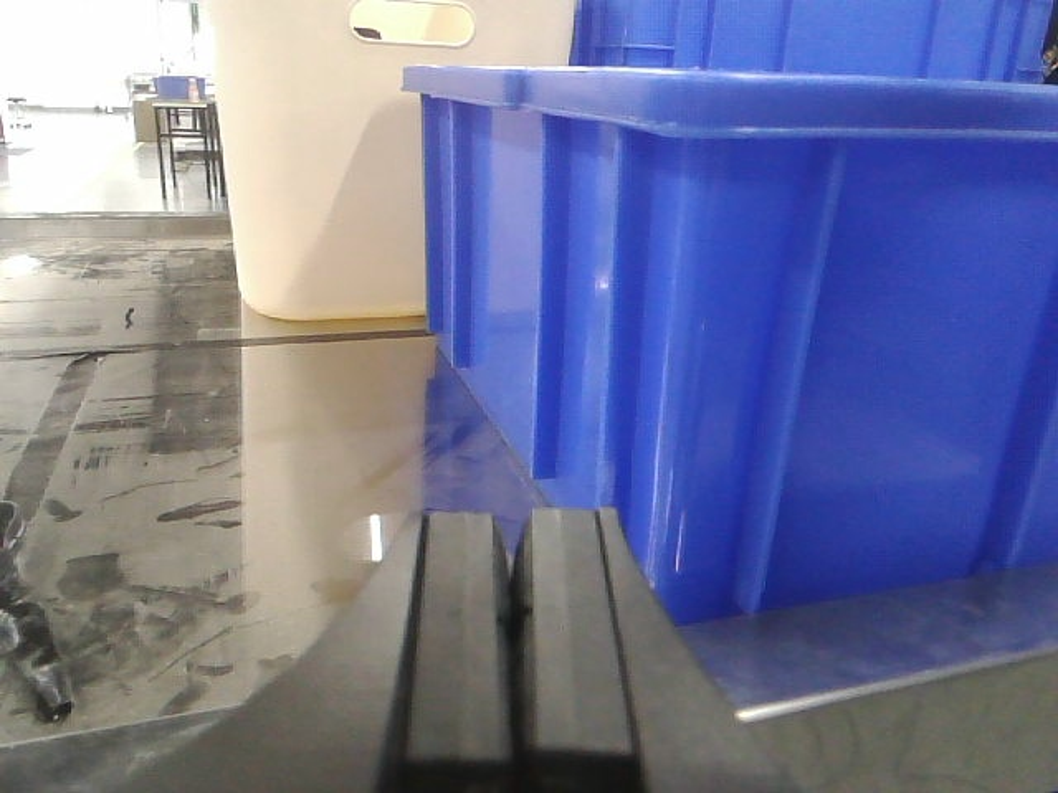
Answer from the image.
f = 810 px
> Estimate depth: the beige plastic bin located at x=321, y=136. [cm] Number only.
51.2
